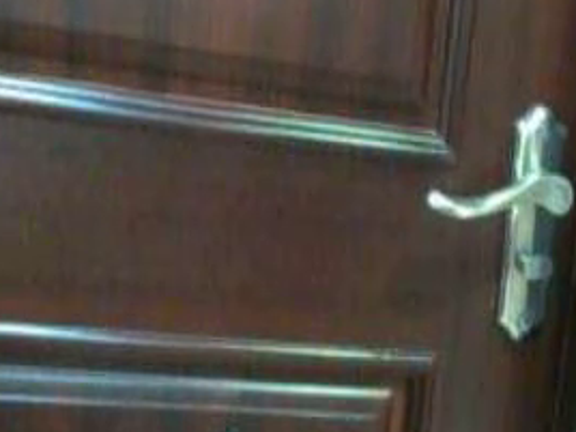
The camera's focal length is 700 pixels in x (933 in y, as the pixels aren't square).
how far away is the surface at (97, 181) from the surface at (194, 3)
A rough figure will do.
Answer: 5 in
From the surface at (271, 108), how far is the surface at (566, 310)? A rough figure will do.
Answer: 11 in
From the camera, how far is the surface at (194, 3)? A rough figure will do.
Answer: 22 in
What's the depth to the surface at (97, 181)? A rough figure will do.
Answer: 22 in
